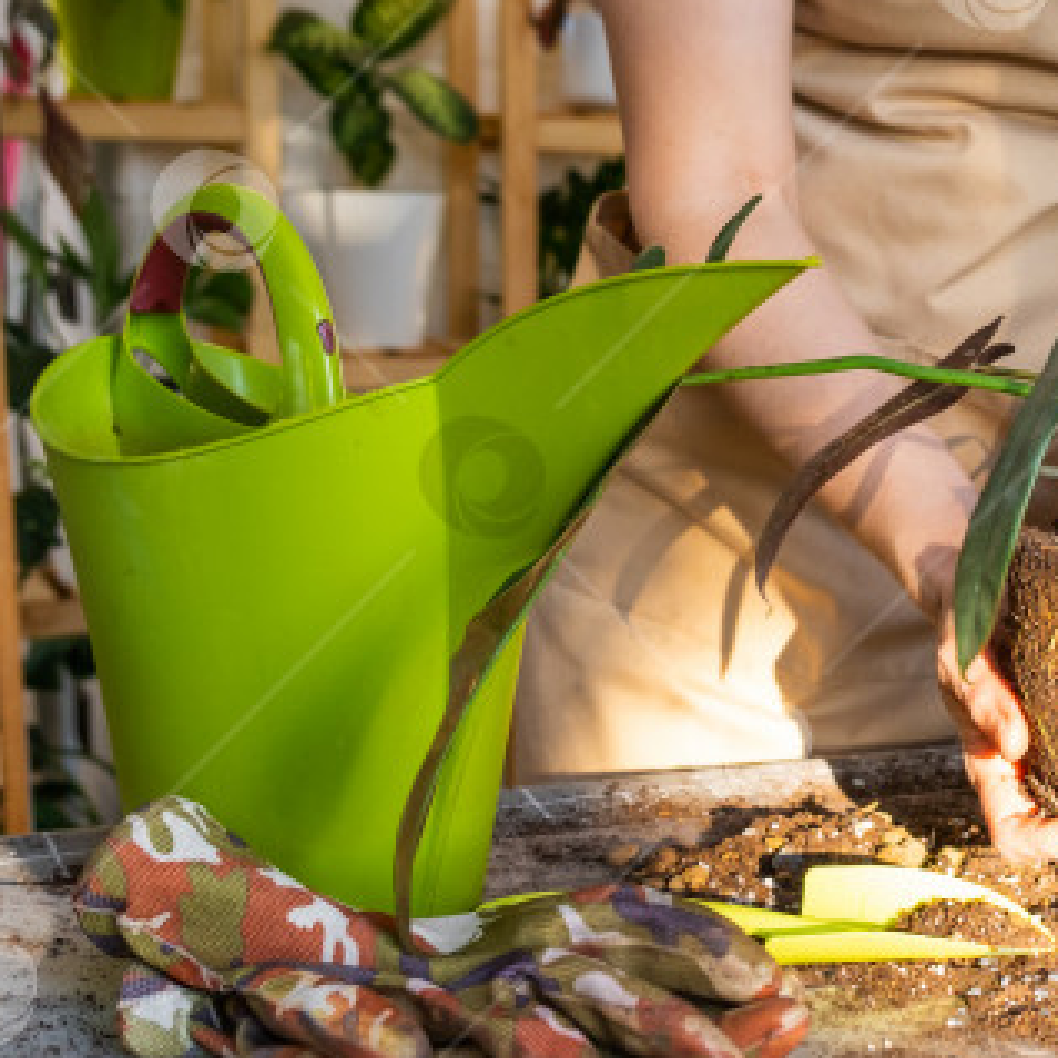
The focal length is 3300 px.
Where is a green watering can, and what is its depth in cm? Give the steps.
Position in the image: (344, 543)
Endpoints: (191, 796), (637, 271)
Apparent size = √((637 − 191)² + (796 − 271)²) = 689 px
Physical size ≈ 22.0 cm
Distance = focal length × physical size / apparent size = 3300 × 22.0 / 689 = 105.4 cm
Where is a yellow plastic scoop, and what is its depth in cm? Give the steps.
Position in the image: (870, 916)
Endpoints: (697, 903), (1049, 929)
Apparent size = √((1049 − 697)² + (929 − 903)²) = 353 px
Physical size ≈ 11.9 cm
Distance = focal length × physical size / apparent size = 3300 × 11.9 / 353 = 111.2 cm
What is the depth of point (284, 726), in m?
1.067
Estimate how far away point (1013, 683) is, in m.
1.188
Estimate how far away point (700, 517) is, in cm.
153.2
